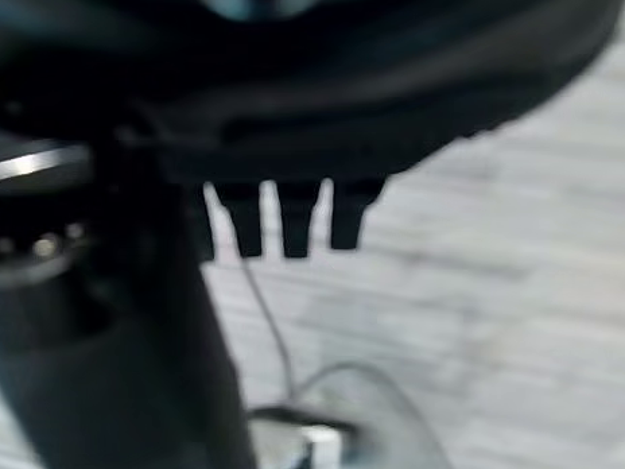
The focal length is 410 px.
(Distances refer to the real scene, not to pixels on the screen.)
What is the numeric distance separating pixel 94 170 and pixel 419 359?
0.615 m

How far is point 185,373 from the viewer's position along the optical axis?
6.4 centimetres

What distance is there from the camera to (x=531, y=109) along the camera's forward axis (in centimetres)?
6.0

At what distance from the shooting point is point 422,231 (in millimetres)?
644

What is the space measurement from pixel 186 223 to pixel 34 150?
2.4 centimetres

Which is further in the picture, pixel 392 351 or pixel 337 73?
pixel 392 351

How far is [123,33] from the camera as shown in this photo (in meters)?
0.045

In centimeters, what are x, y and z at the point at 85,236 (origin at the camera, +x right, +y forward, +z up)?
(-3.1, 5.4, 0.0)

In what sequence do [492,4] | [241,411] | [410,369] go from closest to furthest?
[492,4] → [241,411] → [410,369]

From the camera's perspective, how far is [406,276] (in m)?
0.632

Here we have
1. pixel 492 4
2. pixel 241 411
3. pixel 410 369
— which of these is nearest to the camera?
pixel 492 4

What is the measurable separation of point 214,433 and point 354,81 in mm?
62

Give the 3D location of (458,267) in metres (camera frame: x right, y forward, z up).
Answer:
(0.221, 0.628, -0.051)

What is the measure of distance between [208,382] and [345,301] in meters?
0.573

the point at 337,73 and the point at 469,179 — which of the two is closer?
the point at 337,73

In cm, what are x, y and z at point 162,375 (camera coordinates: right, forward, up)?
(-2.3, 6.1, -2.2)

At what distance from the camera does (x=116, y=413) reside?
0.189 ft

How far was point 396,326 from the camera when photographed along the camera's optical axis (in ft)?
2.030

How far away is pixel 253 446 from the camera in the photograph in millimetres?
85

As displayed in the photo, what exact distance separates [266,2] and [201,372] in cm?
5.5

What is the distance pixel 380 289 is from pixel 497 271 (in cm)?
17.4

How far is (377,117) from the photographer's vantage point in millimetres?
55
